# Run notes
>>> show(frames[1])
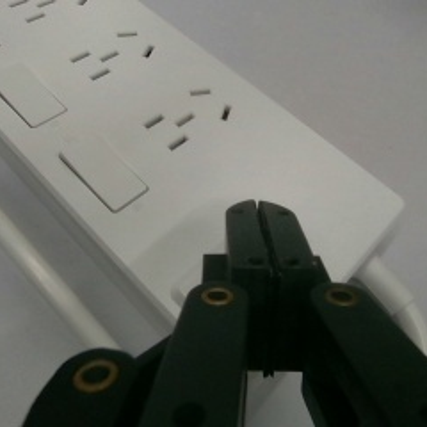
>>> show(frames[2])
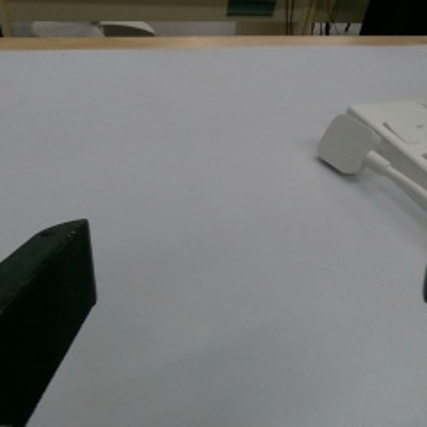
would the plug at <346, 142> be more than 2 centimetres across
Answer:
yes
